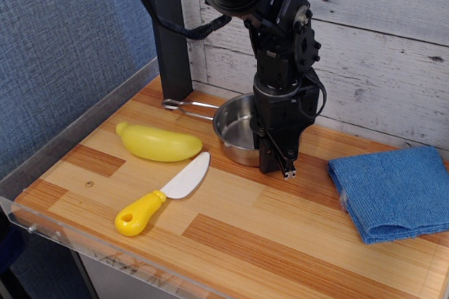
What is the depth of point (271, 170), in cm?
49.2
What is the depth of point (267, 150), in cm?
45.2
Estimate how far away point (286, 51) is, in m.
0.39
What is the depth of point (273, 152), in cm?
45.5
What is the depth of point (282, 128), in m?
0.45
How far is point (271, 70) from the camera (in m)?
0.40
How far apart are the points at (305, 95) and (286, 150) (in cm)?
4.9
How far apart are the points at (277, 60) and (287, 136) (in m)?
0.08
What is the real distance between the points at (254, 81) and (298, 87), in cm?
3.7
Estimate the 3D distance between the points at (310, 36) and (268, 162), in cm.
13.0
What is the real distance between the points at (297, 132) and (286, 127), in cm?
1.1
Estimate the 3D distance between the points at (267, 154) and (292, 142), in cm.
3.1
